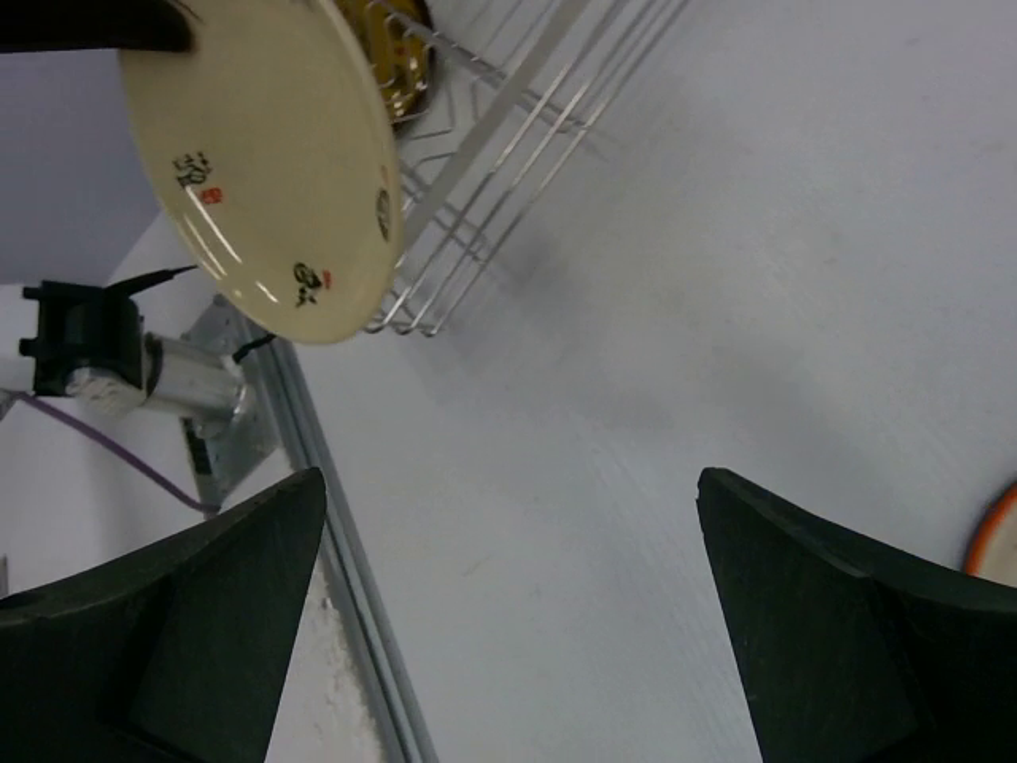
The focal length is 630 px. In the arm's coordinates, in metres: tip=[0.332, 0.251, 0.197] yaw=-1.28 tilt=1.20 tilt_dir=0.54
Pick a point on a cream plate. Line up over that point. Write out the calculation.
Cream plate: at (262, 134)
Going straight down, the gripper lands at: (733, 526)
Error right in the picture: about -0.113 m
Error up in the picture: about 0.148 m
Picture right, in the arm's axes = (cos(yaw), sin(yaw)) = (cos(-1.28), sin(-1.28)) = (0.287, -0.958)
Picture up, in the arm's axes = (-sin(yaw), cos(yaw)) = (0.958, 0.287)
Move = error right * picture right + error up * picture up = -0.113 * (0.287, -0.958) + 0.148 * (0.958, 0.287) = (0.109, 0.151) m
Goal = tip + move = (0.332, 0.251) + (0.109, 0.151) = (0.441, 0.402) m
Length of the move = sqrt(0.109^2 + 0.151^2) = 0.186 m
Lined up to begin with (within 0.02 m)? 0.186 >= 0.02, so no
